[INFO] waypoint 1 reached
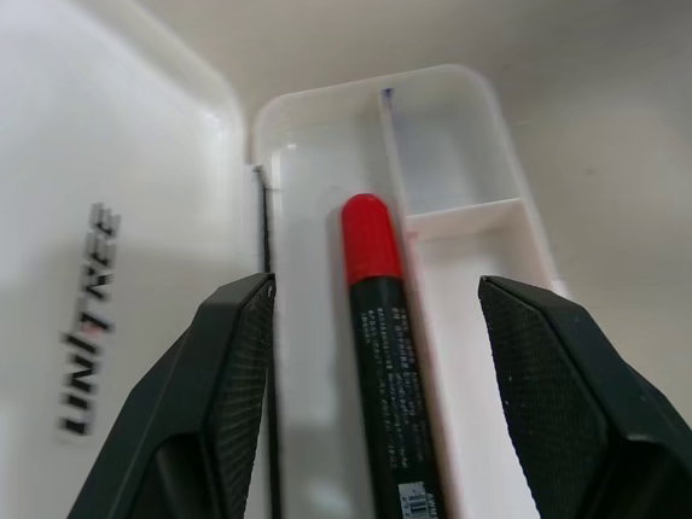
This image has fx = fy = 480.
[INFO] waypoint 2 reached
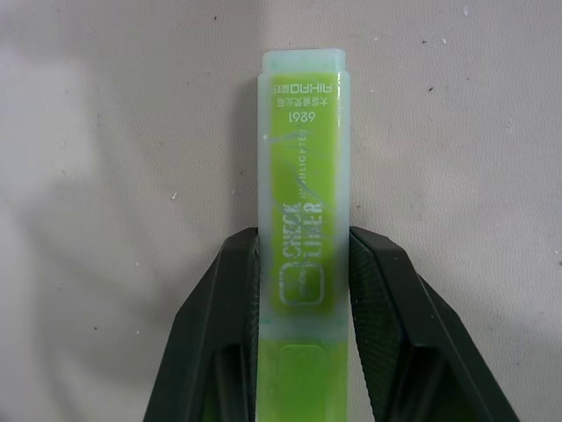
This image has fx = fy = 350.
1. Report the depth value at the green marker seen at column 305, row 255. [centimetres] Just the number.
9.2
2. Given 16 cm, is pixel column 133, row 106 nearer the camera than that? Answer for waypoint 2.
yep
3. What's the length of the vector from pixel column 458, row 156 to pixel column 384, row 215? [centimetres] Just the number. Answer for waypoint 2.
2.8
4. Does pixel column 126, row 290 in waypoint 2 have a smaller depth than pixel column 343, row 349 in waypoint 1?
yep
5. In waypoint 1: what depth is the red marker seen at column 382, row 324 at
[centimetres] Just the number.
14.2
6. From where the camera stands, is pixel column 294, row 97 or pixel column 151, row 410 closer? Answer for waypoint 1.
pixel column 151, row 410
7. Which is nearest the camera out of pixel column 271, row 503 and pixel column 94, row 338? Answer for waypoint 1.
pixel column 94, row 338
